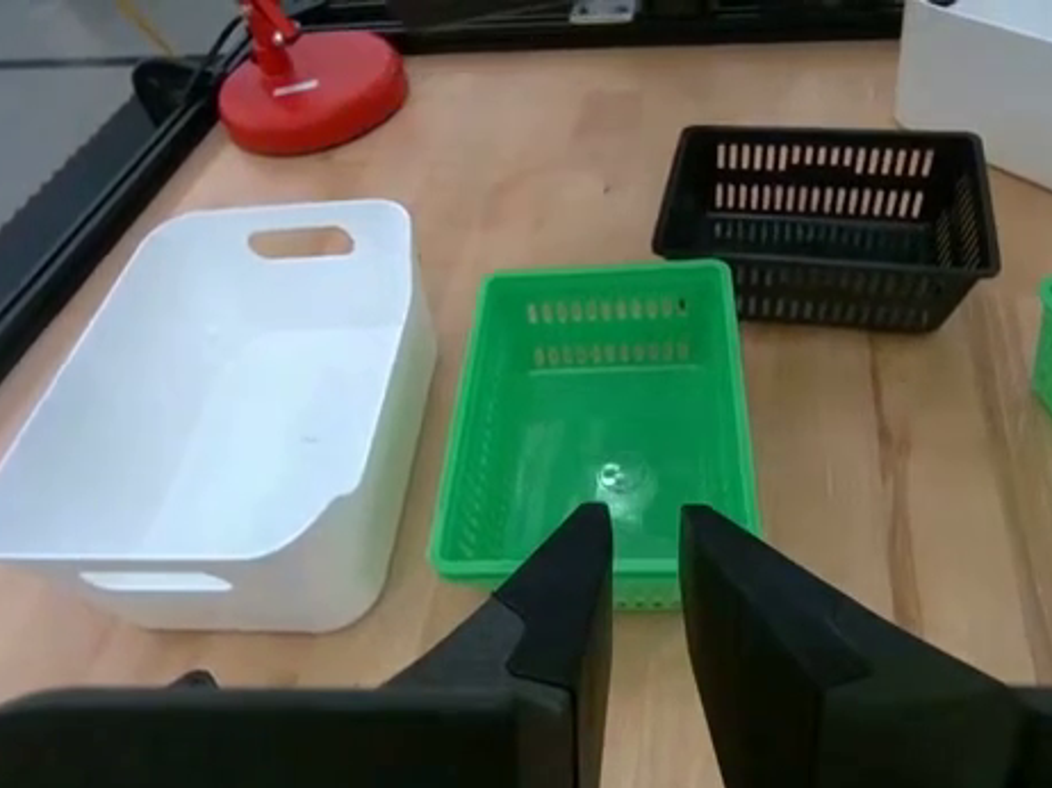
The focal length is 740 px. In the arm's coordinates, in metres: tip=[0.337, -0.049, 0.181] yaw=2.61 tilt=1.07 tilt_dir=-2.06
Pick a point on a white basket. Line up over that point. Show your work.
White basket: pixel (194, 490)
Going straight down, the gripper lands: below the image
Error right in the image ≈ -0.213 m
Error up in the image ≈ 0.155 m
Image right, in the arm's axes = (cos(yaw), sin(yaw)) = (cos(2.61), sin(2.61)) = (-0.862, 0.507)
Image up, in the arm's axes = (-sin(yaw), cos(yaw)) = (-0.507, -0.862)
Move = error right × image right + error up × image up = -0.213 × (-0.862, 0.507) + 0.155 × (-0.507, -0.862) = (0.105, -0.242) m
Goal = tip + move = (0.337, -0.049) + (0.105, -0.242) = (0.442, -0.291) m
Distance to move = √(0.105² + (-0.242)²) = 0.264 m
Lined up to begin with (within 0.02 m)? 0.264 ≥ 0.02, so no
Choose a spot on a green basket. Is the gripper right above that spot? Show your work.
Green basket: pixel (600, 406)
Going straight down, the gripper lands: below the image
Error right in the image ≈ -0.011 m
Error up in the image ≈ 0.191 m
Image right, in the arm's axes = (cos(yaw), sin(yaw)) = (cos(2.61), sin(2.61)) = (-0.862, 0.507)
Image up, in the arm's axes = (-sin(yaw), cos(yaw)) = (-0.507, -0.862)
Move = error right × image right + error up × image up = -0.011 × (-0.862, 0.507) + 0.191 × (-0.507, -0.862) = (-0.087, -0.170) m
Goal = tip + move = (0.337, -0.049) + (-0.087, -0.170) = (0.250, -0.219) m
Distance to move = √((-0.087)² + (-0.170)²) = 0.191 m
Lined up (within 0.02 m)? 0.191 ≥ 0.02, so no
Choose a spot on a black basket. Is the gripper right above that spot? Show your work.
Black basket: pixel (843, 215)
Going straight down, the gripper lands: below the image
Error right in the image ≈ 0.136 m
Error up in the image ≈ 0.315 m
Image right, in the arm's axes = (cos(yaw), sin(yaw)) = (cos(2.61), sin(2.61)) = (-0.862, 0.507)
Image up, in the arm's axes = (-sin(yaw), cos(yaw)) = (-0.507, -0.862)
Move = error right × image right + error up × image up = 0.136 × (-0.862, 0.507) + 0.315 × (-0.507, -0.862) = (-0.277, -0.203) m
Goal = tip + move = (0.337, -0.049) + (-0.277, -0.203) = (0.060, -0.252) m
Distance to move = √((-0.277)² + (-0.203)²) = 0.343 m
Lined up (within 0.02 m)? 0.343 ≥ 0.02, so no
